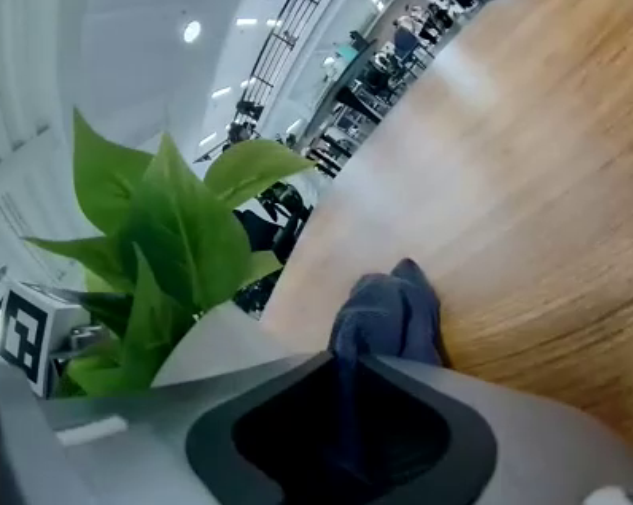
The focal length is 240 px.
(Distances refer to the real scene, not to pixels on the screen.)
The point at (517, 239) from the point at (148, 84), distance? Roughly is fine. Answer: 780cm or so.
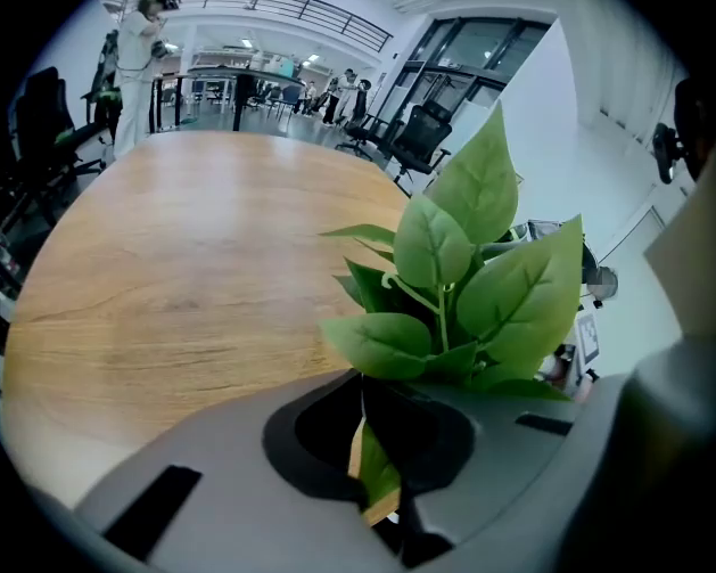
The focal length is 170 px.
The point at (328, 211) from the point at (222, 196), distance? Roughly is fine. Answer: 22cm or so.
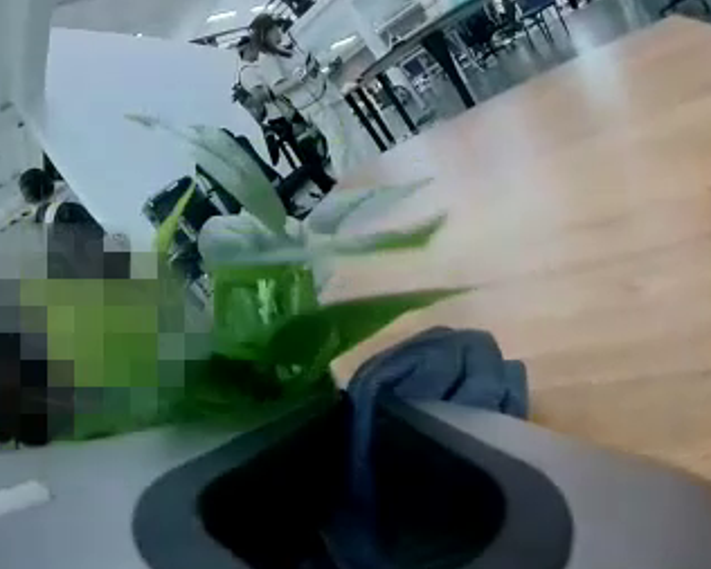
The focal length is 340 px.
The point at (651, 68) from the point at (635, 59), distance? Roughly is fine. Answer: 9cm or so.
